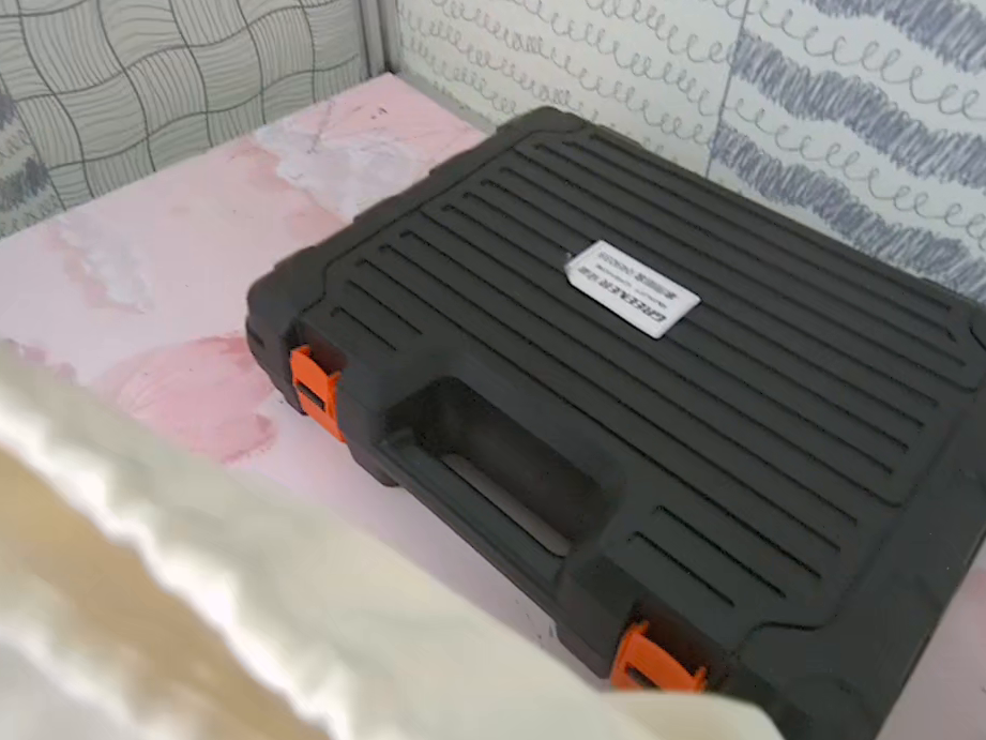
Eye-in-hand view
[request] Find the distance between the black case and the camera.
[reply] 320 mm
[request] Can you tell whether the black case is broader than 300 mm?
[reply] yep
